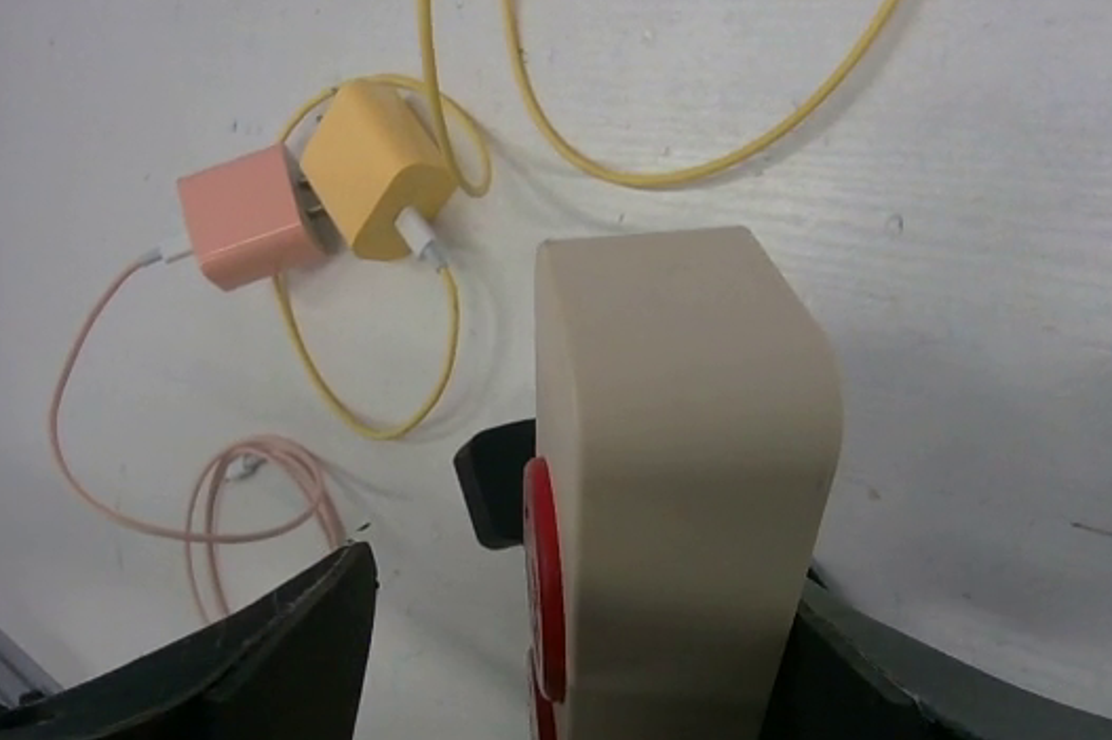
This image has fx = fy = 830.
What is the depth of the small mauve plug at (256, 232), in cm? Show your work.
True size ≈ 4.3 cm
Endpoints: (232, 160), (270, 274)
Size in pixels = √((270 - 232)² + (274 - 160)²) = 120 px
Distance from the camera = focal length × true size / size in pixels = 830 × 4.3 / 120 = 29.7 cm
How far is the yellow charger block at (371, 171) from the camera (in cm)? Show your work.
True size ≈ 4.3 cm
Endpoints: (323, 204), (427, 135)
Size in pixels = √((427 - 323)² + (204 - 135)²) = 125 px
Distance from the camera = focal length × true size / size in pixels = 830 × 4.3 / 125 = 28.6 cm
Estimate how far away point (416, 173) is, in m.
0.265
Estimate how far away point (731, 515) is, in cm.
9.1
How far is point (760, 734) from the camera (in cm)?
12.6
